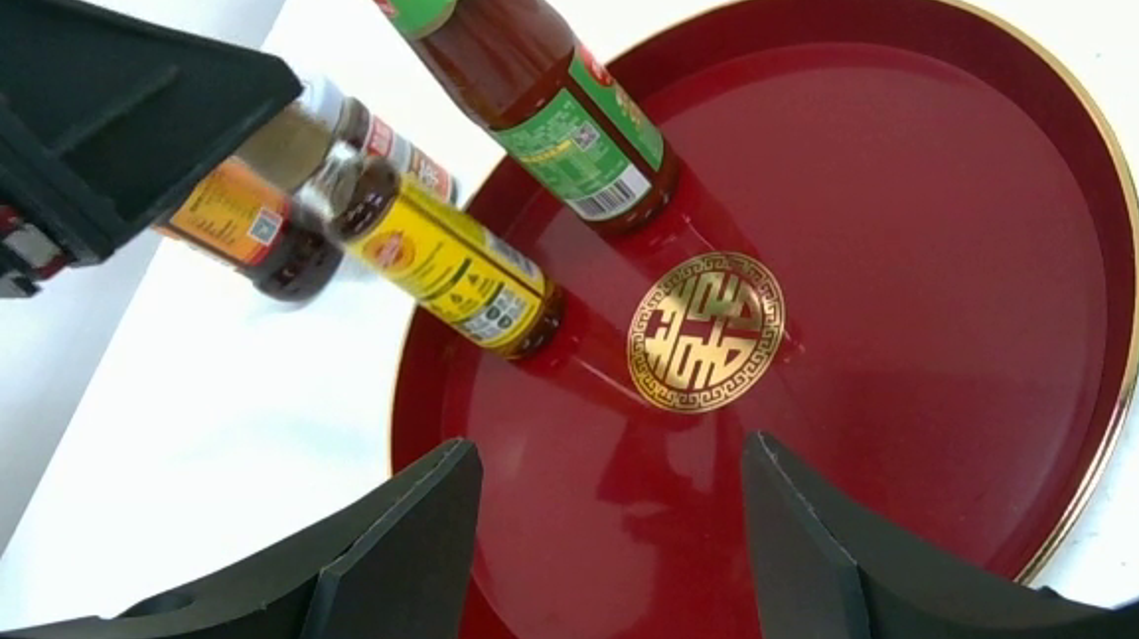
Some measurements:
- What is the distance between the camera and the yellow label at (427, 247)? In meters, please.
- The z-distance from the camera to the yellow label at (427, 247) is 0.295 meters.
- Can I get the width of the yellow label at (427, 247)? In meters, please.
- A grasp on the yellow label at (427, 247) requires a jaw opening of about 0.040 meters.
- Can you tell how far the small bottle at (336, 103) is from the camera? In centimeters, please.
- In this image, the depth of the small bottle at (336, 103) is roughly 38.2 centimeters.
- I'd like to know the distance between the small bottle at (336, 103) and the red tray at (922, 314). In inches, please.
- Measured point to point, the small bottle at (336, 103) and the red tray at (922, 314) are 11.6 inches apart.
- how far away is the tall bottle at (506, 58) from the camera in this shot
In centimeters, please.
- The tall bottle at (506, 58) appears at a camera distance of 27.1 centimeters.
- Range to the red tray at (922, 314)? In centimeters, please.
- The red tray at (922, 314) appears at a camera distance of 26.4 centimeters.
